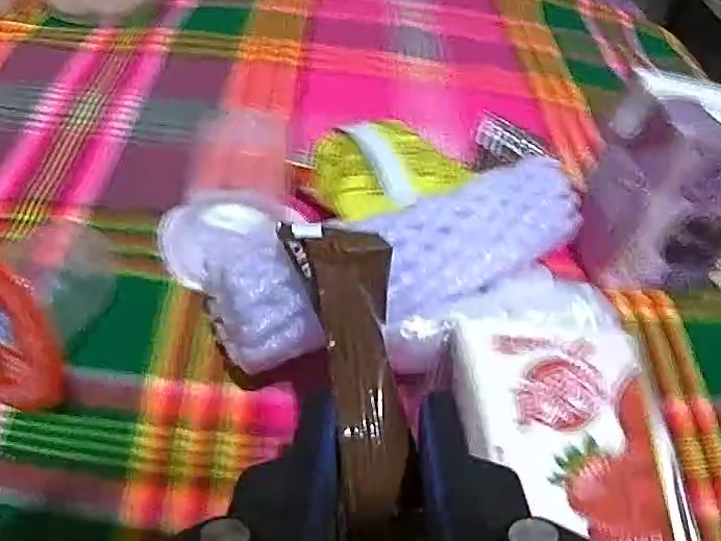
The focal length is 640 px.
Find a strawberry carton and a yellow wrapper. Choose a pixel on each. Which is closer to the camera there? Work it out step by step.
Strawberry carton: pixel (567, 415), depth: about 13.0 cm
Yellow wrapper: pixel (384, 170), depth: about 19.5 cm
Compare the depths: 13.0 < 19.5
Closer: strawberry carton
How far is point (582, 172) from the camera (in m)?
0.27
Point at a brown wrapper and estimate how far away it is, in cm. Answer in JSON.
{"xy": [358, 352], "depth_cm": 12.3}
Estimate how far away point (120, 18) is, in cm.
29.3
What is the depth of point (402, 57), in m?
0.31
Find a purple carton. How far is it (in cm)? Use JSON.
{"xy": [681, 186], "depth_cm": 18.5}
